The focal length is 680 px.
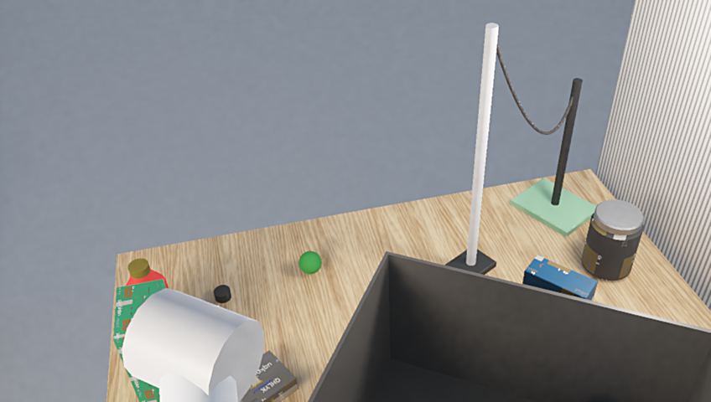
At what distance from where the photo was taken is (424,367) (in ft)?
3.276

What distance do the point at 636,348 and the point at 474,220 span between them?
33.8cm

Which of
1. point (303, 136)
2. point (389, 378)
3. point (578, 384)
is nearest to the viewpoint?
point (578, 384)

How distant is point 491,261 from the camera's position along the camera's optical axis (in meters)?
1.150

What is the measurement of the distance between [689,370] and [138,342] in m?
0.651

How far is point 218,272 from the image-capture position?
3.871 feet

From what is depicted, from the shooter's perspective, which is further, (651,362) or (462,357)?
(462,357)

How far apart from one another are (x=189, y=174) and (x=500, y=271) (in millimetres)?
1888

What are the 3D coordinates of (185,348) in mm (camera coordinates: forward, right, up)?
(460, -116, -101)

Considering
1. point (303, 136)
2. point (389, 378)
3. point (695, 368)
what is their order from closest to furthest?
point (695, 368), point (389, 378), point (303, 136)

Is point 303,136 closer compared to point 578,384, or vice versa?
point 578,384

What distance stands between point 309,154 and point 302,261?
1.736 meters

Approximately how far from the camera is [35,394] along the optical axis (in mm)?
1974

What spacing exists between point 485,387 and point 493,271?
0.239 meters

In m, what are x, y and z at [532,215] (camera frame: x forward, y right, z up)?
(1.250, 0.328, -0.027)

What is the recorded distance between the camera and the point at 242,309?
1.111 meters

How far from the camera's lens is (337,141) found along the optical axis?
2.921 m

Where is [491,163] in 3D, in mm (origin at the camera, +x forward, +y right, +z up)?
(2746, 554, 152)

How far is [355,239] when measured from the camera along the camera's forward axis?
4.039 ft

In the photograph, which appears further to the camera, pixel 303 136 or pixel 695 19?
pixel 303 136

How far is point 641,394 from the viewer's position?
0.862 m

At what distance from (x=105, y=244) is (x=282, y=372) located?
5.579 feet

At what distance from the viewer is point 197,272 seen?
1.182 meters
